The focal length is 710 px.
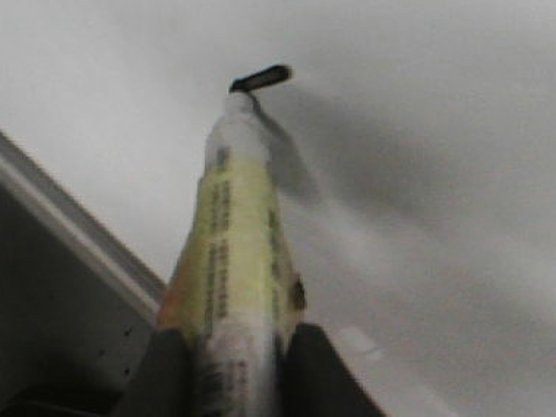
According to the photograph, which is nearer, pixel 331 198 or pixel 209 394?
pixel 209 394

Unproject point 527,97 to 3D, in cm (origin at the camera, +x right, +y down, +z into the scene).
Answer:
(4.8, -2.1, 14.0)

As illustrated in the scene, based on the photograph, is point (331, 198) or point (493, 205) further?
point (331, 198)

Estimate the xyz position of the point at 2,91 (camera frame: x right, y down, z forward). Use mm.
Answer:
(-91, -39, 233)

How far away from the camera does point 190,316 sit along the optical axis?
118 mm

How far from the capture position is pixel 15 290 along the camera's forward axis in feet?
3.676

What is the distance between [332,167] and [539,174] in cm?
4.7

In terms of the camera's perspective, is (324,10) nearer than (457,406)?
Yes

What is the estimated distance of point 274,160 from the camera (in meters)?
0.181

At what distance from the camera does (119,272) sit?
9.28 inches

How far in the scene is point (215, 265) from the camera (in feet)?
0.405

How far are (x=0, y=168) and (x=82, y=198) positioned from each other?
35 millimetres

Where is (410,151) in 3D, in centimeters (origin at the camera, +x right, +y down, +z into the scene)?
(2.9, -1.3, 15.8)

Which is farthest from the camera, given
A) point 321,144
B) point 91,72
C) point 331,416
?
point 91,72

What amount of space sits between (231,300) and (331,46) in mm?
68

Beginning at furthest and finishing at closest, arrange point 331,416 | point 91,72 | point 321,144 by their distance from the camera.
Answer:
point 91,72, point 321,144, point 331,416

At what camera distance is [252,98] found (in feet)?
0.576

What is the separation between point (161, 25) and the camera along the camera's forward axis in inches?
7.16

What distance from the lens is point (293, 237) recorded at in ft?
0.619

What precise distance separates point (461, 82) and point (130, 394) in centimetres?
9.1

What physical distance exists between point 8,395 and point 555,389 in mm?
1055

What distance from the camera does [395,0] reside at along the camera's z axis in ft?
0.476

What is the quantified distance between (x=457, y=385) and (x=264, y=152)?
0.257 ft
